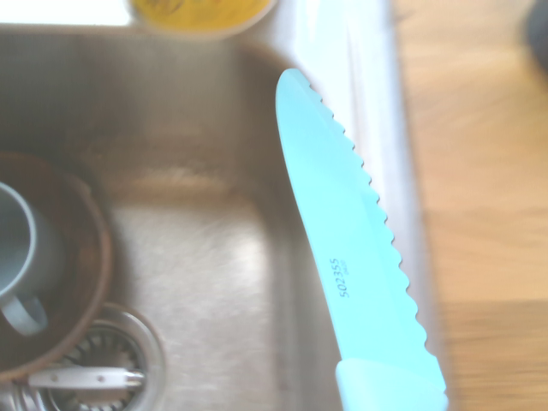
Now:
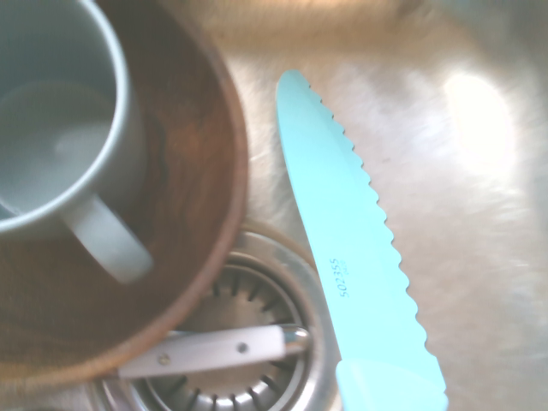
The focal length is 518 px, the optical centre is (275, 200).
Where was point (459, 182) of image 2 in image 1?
[246, 288]
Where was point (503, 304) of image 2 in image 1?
[257, 365]
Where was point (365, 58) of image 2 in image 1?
[204, 206]
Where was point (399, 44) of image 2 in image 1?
[226, 200]
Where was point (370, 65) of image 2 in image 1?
[207, 211]
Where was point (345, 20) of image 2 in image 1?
[195, 183]
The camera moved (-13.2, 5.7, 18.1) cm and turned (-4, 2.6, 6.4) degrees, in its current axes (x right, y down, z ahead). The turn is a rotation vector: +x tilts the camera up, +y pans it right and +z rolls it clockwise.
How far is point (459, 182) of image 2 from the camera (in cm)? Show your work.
Match in image 1: (246, 288)
Lens distortion: small
Without the rotation = (246, 288) rotated by (4, -2.6, -6.4) degrees = (231, 255)
Disparity in x = 231 - 459 = -228 px
Pixels from centre = 231 - 275 = -44 px
Depth = (focal length * move right - pixels from centre * move ahead) / disparity = (518 * (-13.2) - (-44) * 18.1) / (-228) = (-6837.6 - (-796.4)) / (-228) = -6041.2 / (-228) = 26.5 cm
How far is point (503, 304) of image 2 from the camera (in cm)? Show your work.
Match in image 1: (257, 365)
Lens distortion: small
Without the rotation = (257, 365) rotated by (4, -2.6, -6.4) degrees = (250, 329)
Disparity in x = 250 - 503 = -253 px
Pixels from centre = 250 - 275 = -25 px
Depth = (focal length * move right - pixels from centre * move ahead) / disparity = (518 * (-13.2) - (-25) * 18.1) / (-253) = (-6837.6 - (-452.5)) / (-253) = -6385.1 / (-253) = 25.2 cm
